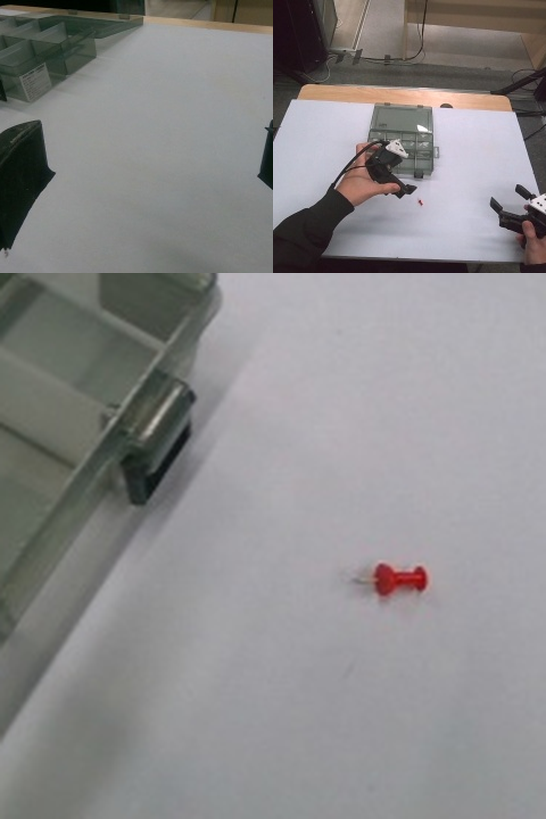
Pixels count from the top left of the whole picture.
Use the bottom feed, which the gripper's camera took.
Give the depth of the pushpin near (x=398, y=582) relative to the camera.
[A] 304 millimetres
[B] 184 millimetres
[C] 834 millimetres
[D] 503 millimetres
B

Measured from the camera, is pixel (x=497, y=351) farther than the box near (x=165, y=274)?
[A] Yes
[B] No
A

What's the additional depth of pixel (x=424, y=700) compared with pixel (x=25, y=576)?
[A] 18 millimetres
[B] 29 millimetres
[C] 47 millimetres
C

